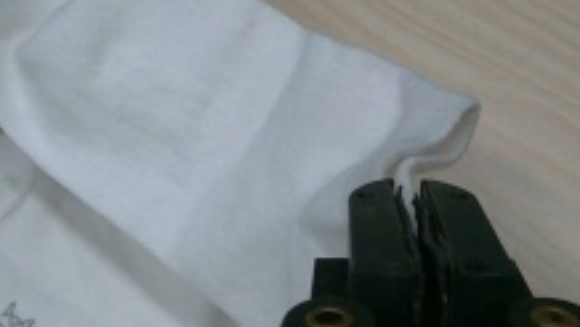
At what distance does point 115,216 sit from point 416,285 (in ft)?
0.384

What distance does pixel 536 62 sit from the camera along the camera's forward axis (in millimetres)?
206

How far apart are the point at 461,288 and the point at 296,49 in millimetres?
107

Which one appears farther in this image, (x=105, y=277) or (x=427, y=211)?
(x=105, y=277)

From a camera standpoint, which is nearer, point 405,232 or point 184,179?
point 405,232

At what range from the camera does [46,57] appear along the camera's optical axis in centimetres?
18.0

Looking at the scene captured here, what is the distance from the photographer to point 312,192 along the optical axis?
13.8cm

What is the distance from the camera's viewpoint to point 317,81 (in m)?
0.157

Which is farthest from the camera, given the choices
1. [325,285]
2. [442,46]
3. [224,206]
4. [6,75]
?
[442,46]

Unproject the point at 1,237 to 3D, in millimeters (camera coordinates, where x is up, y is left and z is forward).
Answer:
(-27, 103, 221)

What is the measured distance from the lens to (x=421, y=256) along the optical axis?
3.51 inches

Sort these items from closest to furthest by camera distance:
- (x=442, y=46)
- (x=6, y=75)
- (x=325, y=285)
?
(x=325, y=285), (x=6, y=75), (x=442, y=46)

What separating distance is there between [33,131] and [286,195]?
0.085 metres

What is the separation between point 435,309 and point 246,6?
119 mm

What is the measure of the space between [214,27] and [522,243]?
117 mm

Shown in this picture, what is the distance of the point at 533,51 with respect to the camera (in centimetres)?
20.8

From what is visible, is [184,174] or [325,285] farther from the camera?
[184,174]

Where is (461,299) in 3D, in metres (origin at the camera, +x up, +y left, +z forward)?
(-0.017, -0.022, 0.072)

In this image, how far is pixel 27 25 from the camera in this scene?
7.21 inches

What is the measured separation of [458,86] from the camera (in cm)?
20.8

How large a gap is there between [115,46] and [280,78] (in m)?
0.050

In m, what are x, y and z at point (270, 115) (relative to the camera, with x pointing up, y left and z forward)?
(0.013, 0.005, 0.163)

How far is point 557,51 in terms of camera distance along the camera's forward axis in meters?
0.206
